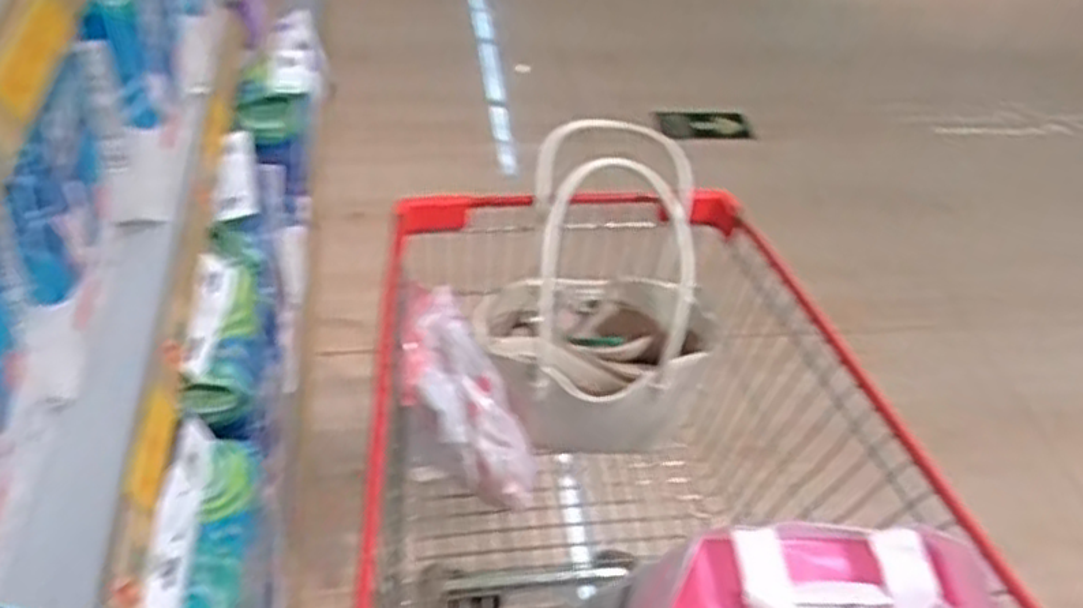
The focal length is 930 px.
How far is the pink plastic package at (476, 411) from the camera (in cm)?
106.7
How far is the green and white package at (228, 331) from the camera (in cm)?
125.6
